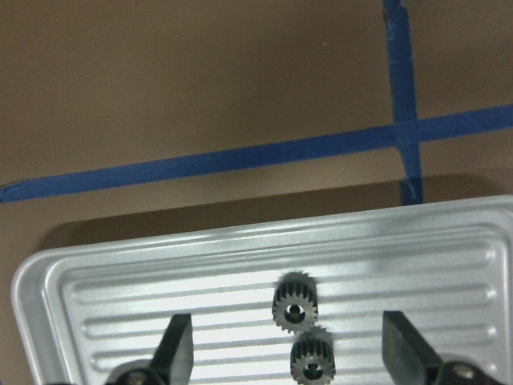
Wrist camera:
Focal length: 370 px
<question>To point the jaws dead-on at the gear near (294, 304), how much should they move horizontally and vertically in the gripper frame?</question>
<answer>0.5 centimetres right / 0.4 centimetres up</answer>
